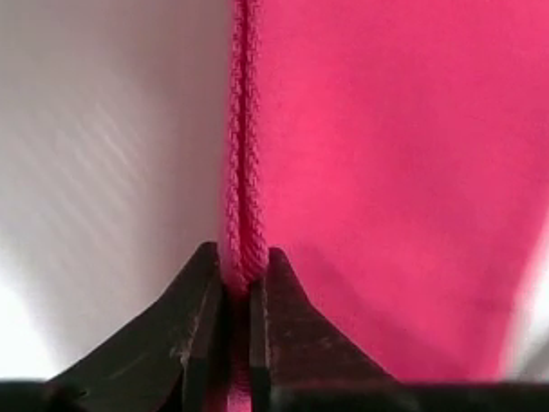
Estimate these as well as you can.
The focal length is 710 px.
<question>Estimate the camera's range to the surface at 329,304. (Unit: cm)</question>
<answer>22.9 cm</answer>
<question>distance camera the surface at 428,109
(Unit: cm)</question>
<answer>21.9 cm</answer>
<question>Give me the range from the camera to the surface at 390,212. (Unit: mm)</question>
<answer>227 mm</answer>
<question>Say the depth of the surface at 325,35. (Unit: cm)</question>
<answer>19.6 cm</answer>
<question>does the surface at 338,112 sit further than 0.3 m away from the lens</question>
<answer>No</answer>
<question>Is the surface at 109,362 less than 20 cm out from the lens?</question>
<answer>Yes</answer>
